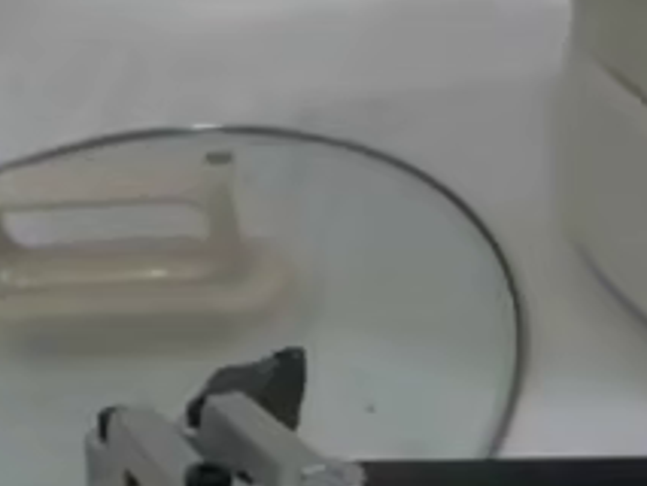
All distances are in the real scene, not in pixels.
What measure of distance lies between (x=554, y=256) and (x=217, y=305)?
5.35 inches

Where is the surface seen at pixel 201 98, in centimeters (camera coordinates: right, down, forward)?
(-6.2, -7.6, 53.1)

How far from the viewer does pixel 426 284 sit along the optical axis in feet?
1.266

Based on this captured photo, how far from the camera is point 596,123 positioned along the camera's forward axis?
341mm

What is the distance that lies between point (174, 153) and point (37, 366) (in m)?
0.138

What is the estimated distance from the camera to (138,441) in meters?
0.186

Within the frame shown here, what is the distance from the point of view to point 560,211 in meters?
0.408

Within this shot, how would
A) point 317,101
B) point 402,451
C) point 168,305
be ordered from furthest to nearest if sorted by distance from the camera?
point 317,101, point 168,305, point 402,451

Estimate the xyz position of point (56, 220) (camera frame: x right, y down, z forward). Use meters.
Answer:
(-0.098, -0.010, 0.387)

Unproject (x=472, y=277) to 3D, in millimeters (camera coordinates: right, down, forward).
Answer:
(58, 13, 386)

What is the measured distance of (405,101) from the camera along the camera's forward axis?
508 millimetres

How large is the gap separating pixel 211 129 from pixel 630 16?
250 mm

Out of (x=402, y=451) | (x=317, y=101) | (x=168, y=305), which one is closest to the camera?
(x=402, y=451)

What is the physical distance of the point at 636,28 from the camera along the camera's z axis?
298 millimetres

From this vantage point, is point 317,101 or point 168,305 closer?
point 168,305

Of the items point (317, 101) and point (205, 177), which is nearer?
point (205, 177)

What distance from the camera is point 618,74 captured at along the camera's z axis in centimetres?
32.0

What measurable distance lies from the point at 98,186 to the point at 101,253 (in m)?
0.038

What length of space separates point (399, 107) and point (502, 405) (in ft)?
0.687

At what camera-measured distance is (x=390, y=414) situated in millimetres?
337

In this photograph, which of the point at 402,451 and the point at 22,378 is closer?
the point at 402,451

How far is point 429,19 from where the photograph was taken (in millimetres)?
584

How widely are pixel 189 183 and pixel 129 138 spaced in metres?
0.171
